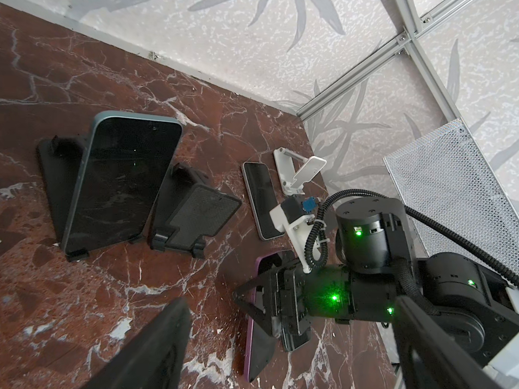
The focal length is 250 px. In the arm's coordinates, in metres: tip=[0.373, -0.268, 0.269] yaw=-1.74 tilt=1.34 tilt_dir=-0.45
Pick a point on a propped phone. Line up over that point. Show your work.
Propped phone: pixel (119, 184)
Where the gripper would land: (64, 376)
Error right in the picture ≈ -0.046 m, after correcting for the viewing angle (in raw pixels, the point is right of the landing spot)
Error up in the picture ≈ 0.118 m
Picture right, in the arm's axes = (cos(yaw), sin(yaw)) = (cos(-1.74), sin(-1.74)) = (-0.168, -0.986)
Picture up, in the arm's axes = (-sin(yaw), cos(yaw)) = (0.986, -0.168)
Move = error right · picture right + error up · picture up = -0.046 · (-0.168, -0.986) + 0.118 · (0.986, -0.168) = (0.124, 0.026) m
New position = tip + move = (0.373, -0.268) + (0.124, 0.026) = (0.497, -0.242) m
Distance to move = √(0.124² + 0.026²) = 0.127 m
Lined up already (within 0.02 m)? 0.127 ≥ 0.02, so no
